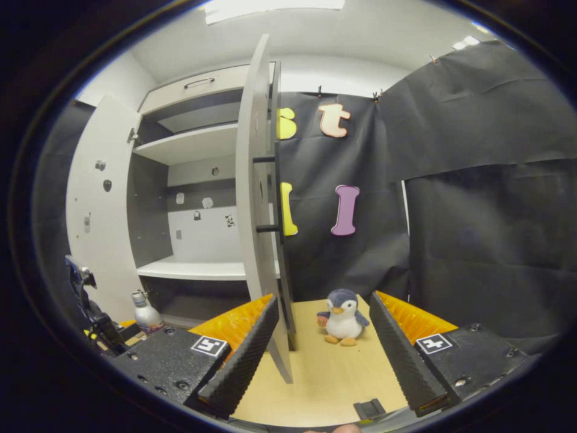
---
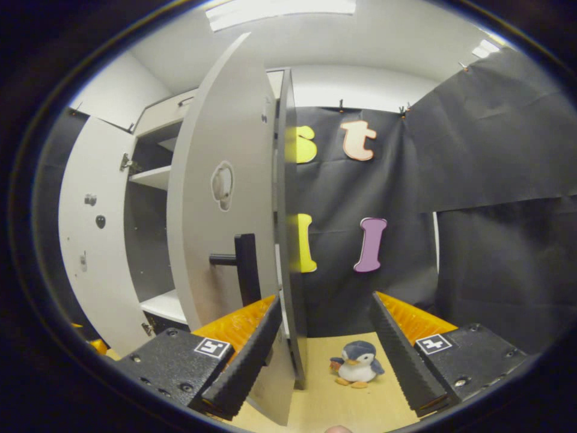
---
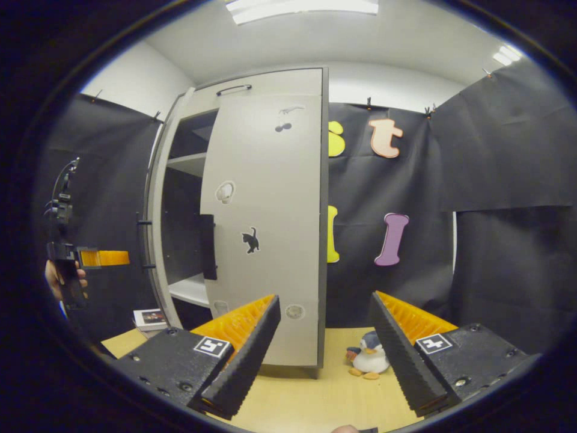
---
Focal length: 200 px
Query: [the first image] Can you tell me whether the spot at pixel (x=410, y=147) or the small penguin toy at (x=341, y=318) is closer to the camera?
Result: small penguin toy at (x=341, y=318)
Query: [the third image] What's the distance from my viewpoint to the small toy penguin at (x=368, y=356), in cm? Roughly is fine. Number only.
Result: 45
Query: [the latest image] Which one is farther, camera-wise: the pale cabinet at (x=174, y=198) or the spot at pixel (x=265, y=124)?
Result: pale cabinet at (x=174, y=198)
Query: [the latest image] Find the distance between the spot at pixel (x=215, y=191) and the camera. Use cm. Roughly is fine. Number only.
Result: 44
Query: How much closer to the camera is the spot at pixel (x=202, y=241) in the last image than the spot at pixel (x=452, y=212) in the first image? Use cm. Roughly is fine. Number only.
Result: 13
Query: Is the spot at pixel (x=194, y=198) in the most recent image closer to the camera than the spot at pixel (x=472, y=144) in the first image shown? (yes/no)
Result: no
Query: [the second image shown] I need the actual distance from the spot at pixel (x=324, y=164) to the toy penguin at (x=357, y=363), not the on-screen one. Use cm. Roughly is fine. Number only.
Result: 101
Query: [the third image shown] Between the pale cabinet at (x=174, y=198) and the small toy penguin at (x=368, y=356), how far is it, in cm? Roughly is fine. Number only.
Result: 93
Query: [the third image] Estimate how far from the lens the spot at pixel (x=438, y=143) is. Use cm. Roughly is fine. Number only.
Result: 77
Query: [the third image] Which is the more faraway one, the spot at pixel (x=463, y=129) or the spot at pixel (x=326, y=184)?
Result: spot at pixel (x=463, y=129)
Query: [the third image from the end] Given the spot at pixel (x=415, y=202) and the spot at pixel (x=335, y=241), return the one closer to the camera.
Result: spot at pixel (x=415, y=202)
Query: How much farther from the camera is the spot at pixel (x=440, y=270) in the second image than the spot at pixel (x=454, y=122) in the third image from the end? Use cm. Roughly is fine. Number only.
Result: 25
